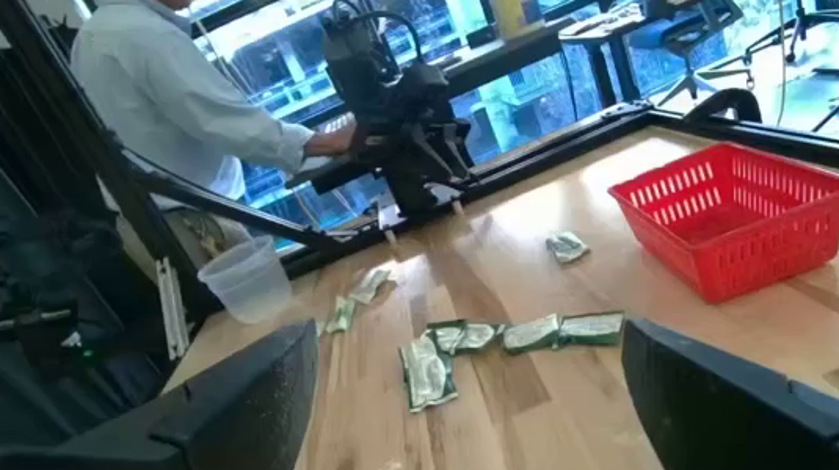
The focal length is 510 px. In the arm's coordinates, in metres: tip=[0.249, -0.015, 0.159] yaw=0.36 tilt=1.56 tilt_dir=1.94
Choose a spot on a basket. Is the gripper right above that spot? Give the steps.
Basket: pixel (736, 212)
Where the gripper would land: below the image
Offset right in the image ~ 0.208 m
Offset up in the image ~ 0.328 m
Image right, in the arm's axes = (cos(yaw), sin(yaw)) = (cos(0.36), sin(0.36)) = (0.936, 0.352)
Image up, in the arm's axes = (-sin(yaw), cos(yaw)) = (-0.352, 0.936)
Move = offset right * image right + offset up * image up = 0.208 * (0.936, 0.352) + 0.328 * (-0.352, 0.936) = (0.079, 0.380) m
Goal = tip + move = (0.249, -0.015) + (0.079, 0.380) = (0.328, 0.365) m
Distance to move = sqrt(0.079**2 + 0.380**2) = 0.388 m
Lined up (within 0.02 m)? 0.388 >= 0.02, so no
